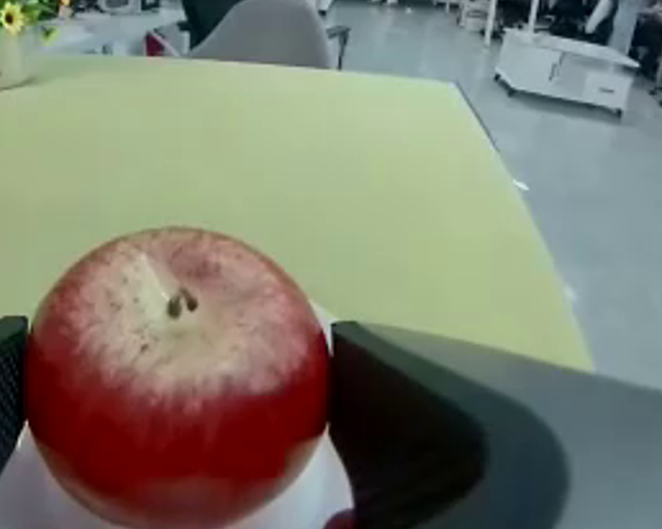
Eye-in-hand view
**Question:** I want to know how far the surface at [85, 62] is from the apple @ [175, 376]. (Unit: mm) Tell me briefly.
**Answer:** The 3D distance between the surface at [85, 62] and the apple @ [175, 376] comes to 543 mm.

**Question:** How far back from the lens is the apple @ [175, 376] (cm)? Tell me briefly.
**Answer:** From the lens, the apple @ [175, 376] is about 7.1 cm away.

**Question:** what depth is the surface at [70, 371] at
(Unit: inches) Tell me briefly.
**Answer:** Measured from the camera, the surface at [70, 371] is 2.6 in away.

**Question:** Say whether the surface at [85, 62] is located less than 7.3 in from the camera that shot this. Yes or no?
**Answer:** no

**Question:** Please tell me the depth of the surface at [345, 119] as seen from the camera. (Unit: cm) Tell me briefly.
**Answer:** The z-distance from the camera to the surface at [345, 119] is 36.2 cm.

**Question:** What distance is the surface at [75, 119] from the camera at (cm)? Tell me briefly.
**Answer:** Along the camera's viewing axis, the surface at [75, 119] is 28.9 cm out.

